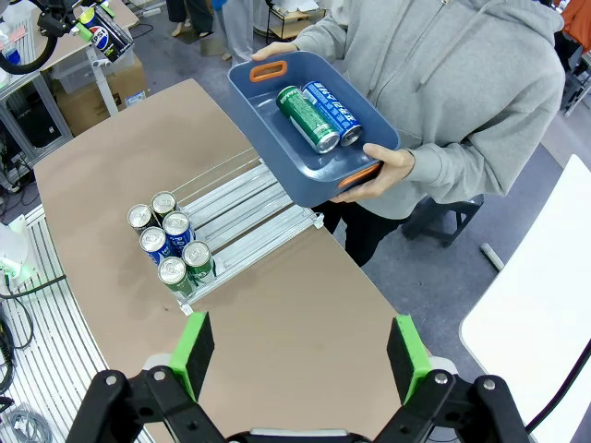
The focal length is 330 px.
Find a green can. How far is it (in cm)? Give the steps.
Pixel: (319, 133)
Edges: (297, 128), (317, 110)
Size in pixels = sqrt((317 - 297)^2 + (128 - 110)^2) = 27 px
Physical size: about 4.8 cm
Depth = focal length * physical size / size in pixels = 330 * 4.8 / 27 = 58.7 cm
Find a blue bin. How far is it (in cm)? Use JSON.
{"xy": [315, 186], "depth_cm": 48.8}
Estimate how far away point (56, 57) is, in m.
1.190
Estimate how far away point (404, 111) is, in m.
0.580
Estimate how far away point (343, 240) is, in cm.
176.4
